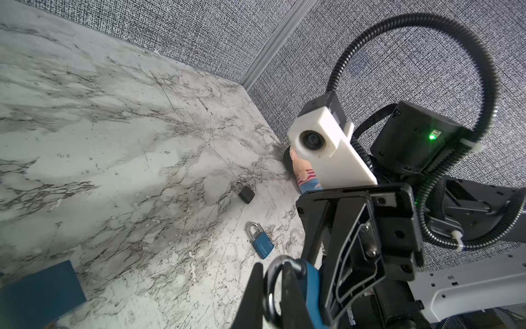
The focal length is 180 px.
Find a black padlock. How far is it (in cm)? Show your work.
Position in the image: (245, 191)
Edge pixels: (235, 183), (251, 199)
Size in pixels = √((251 − 235)² + (199 − 183)²) = 23 px
Real size ≈ 4.9 cm
Depth = focal length × real size / size in pixels = 180 × 4.9 / 23 = 38.3 cm
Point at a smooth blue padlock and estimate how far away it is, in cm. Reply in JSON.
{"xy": [263, 246], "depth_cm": 33.6}
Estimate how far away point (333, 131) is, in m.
0.137
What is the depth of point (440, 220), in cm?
20.5
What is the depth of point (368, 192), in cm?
16.1
